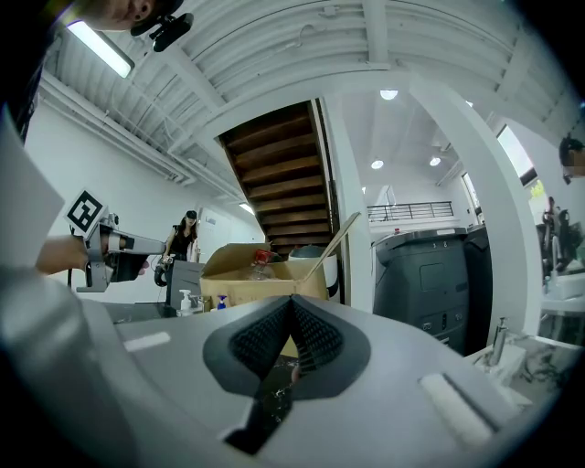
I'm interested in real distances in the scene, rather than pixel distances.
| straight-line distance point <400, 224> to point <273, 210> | 5.26 m |
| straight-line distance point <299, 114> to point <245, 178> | 1.13 m |
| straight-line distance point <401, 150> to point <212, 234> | 6.46 m |
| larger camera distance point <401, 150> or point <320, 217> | point <401, 150> |
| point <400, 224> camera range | 4.73 m |
